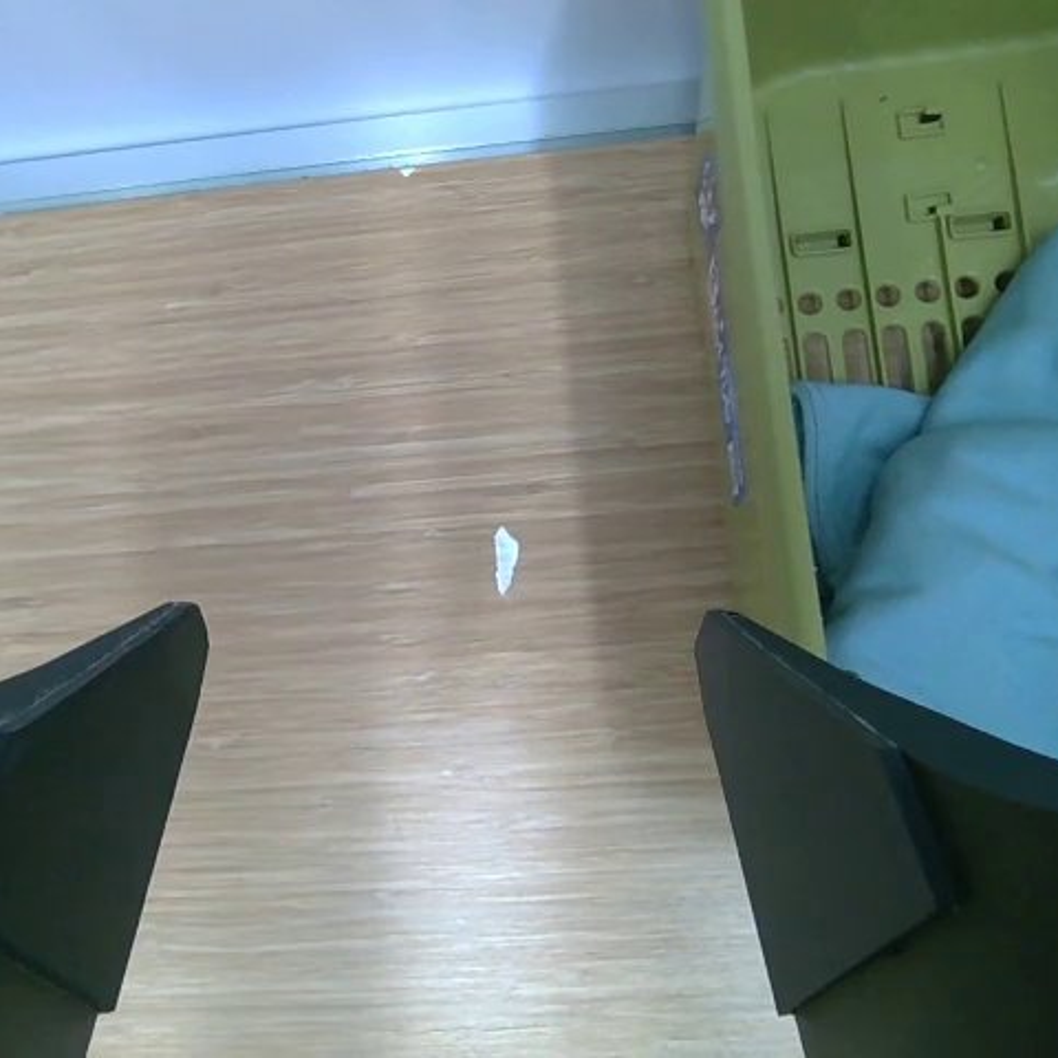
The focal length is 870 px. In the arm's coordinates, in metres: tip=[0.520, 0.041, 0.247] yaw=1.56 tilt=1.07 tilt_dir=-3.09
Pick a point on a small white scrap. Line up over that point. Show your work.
Small white scrap: pixel (508, 549)
Where the gripper would land: (512, 671)
Gap right in the image ≈ -0.002 m
Gap up in the image ≈ 0.052 m
Image right, in the arm's axes = (cos(yaw), sin(yaw)) = (cos(1.56), sin(1.56)) = (0.011, 1.000)
Image up, in the arm's axes = (-sin(yaw), cos(yaw)) = (-1.000, 0.011)
Move = gap right × image right + gap up × image up = -0.002 × (0.011, 1.000) + 0.052 × (-1.000, 0.011) = (-0.052, -0.001) m
Target = tip + move = (0.520, 0.041) + (-0.052, -0.001) = (0.468, 0.040) m
Distance to move = √((-0.052)² + (-0.001)²) = 0.052 m
Lined up already (within 0.02 m)? 0.052 ≥ 0.02, so no
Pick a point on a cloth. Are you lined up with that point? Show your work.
Cloth: pixel (997, 600)
Where the gripper would land: (512, 671)
Gap right in the image ≈ 0.157 m
Gap up in the image ≈ 0.019 m
Image right, in the arm's axes = (cos(yaw), sin(yaw)) = (cos(1.56), sin(1.56)) = (0.011, 1.000)
Image up, in the arm's axes = (-sin(yaw), cos(yaw)) = (-1.000, 0.011)
Move = gap right × image right + gap up × image up = 0.157 × (0.011, 1.000) + 0.019 × (-1.000, 0.011) = (-0.017, 0.157) m
Target = tip + move = (0.520, 0.041) + (-0.017, 0.157) = (0.503, 0.198) m
Distance to move = √((-0.017)² + 0.157²) = 0.158 m
Lined up (within 0.02 m)? 0.158 ≥ 0.02, so no
